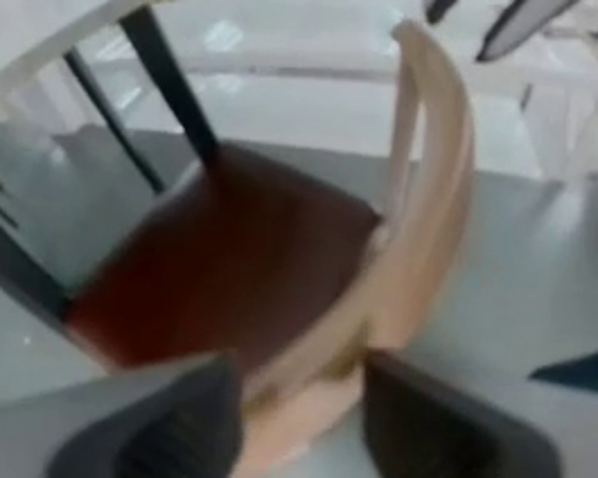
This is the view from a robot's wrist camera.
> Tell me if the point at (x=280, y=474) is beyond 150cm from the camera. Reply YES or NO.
NO.
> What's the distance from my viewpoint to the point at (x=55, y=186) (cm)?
Relative to the camera, the point at (x=55, y=186) sits at a depth of 117.5cm.
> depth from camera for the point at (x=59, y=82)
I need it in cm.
The camera sees the point at (x=59, y=82) at a depth of 114.4cm.
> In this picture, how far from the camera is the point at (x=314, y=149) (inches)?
Seen from the camera, the point at (x=314, y=149) lies at a depth of 45.8in.
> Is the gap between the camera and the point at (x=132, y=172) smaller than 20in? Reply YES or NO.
NO.
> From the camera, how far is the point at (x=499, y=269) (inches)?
Measured from the camera, the point at (x=499, y=269) is 33.6in away.
